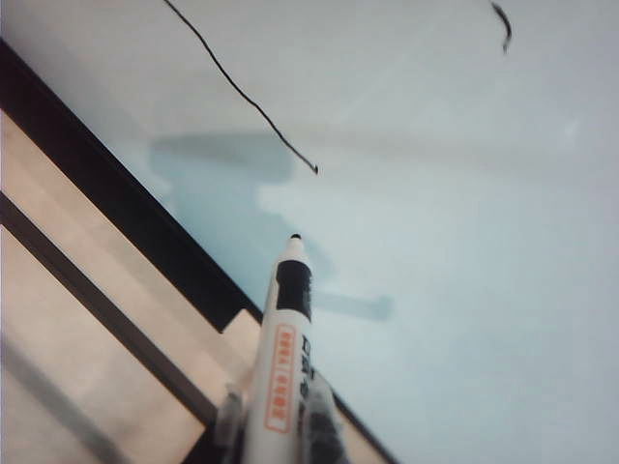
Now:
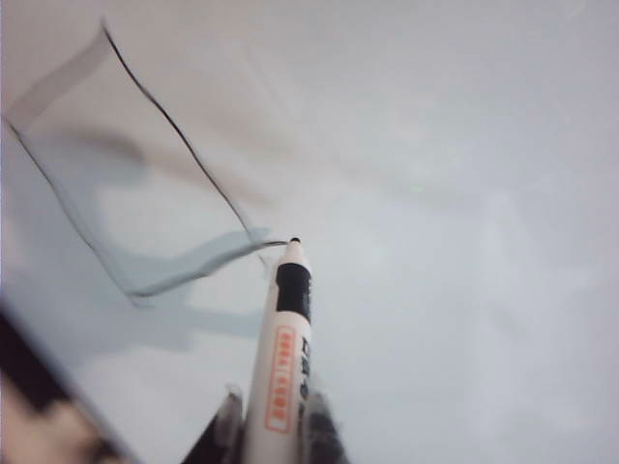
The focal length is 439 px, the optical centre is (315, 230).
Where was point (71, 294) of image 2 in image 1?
[232, 188]
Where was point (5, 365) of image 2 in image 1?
[182, 281]
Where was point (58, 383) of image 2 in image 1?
[236, 297]
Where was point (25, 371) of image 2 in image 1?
[202, 286]
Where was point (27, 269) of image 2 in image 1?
[184, 169]
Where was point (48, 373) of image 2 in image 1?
[225, 288]
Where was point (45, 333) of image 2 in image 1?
[215, 243]
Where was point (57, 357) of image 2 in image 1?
[230, 268]
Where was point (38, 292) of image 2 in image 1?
[199, 195]
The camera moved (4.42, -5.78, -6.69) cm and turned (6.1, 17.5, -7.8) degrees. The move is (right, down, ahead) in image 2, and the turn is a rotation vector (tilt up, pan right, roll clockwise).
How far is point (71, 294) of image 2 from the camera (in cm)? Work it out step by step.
In image 1: (232, 188)
Lens distortion: small
Corrected for the turn = (232, 188) rotated by (-6.1, -17.5, 7.8) degrees = (85, 211)
Disparity in y = 211 − 294 = -83 px
Pixels from centre = 211 − 230 = -19 px
Depth = (focal length × move down − pixels from centre × move ahead) / disparity = (439 × (-5.78) − (-19) × (-6.69)) / (-83) = (-2537.42 − 127.11) / (-83) = -2664.53 / (-83) = 32.1 cm
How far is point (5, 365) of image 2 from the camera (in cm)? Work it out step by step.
In image 1: (182, 281)
Lens distortion: small
Corrected for the turn = (182, 281) rotated by (-6.1, -17.5, 7.8) degrees = (0, 309)
Disparity in y = 309 − 365 = -56 px
Pixels from centre = 309 − 230 = 79 px
Depth = (focal length × move down − pixels from centre × move ahead) / disparity = (439 × (-5.78) − 79 × (-6.69)) / (-56) = (-2537.42 − (-528.51)) / (-56) = -2008.91 / (-56) = 35.9 cm
